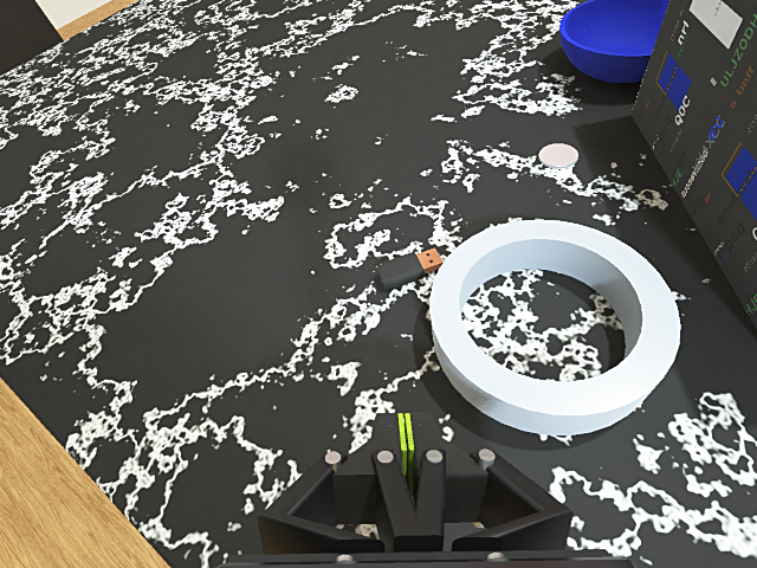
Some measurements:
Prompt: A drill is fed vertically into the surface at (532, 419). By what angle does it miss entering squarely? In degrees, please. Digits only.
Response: 90

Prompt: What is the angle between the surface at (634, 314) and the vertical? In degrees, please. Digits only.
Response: 0

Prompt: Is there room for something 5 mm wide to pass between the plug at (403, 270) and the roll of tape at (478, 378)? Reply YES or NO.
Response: YES

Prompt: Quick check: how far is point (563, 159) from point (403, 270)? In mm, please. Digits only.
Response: 136

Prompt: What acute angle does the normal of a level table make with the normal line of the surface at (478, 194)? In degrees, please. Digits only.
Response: 0

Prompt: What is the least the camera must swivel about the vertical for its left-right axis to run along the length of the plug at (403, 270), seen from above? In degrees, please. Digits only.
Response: 18

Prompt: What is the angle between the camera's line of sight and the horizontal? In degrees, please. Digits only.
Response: 52

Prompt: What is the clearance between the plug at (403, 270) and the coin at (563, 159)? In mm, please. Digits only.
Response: 101

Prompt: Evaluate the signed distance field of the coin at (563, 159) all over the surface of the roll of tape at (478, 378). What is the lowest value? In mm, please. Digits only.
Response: 71

